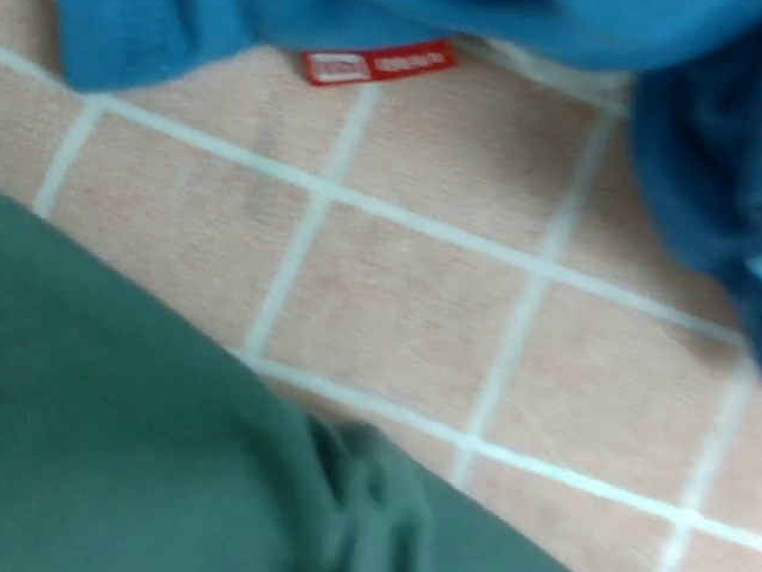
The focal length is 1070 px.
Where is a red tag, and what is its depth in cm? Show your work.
Pixel: (378, 59)
Edges: (301, 70), (455, 57)
Apparent size = sqrt((455 - 301)^2 + (70 - 57)^2) = 155 px
Physical size: about 2.9 cm
Distance = focal length * physical size / apparent size = 1070 * 2.9 / 155 = 20.0 cm
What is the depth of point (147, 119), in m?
0.202
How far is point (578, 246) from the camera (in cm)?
20.9
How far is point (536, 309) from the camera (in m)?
0.207
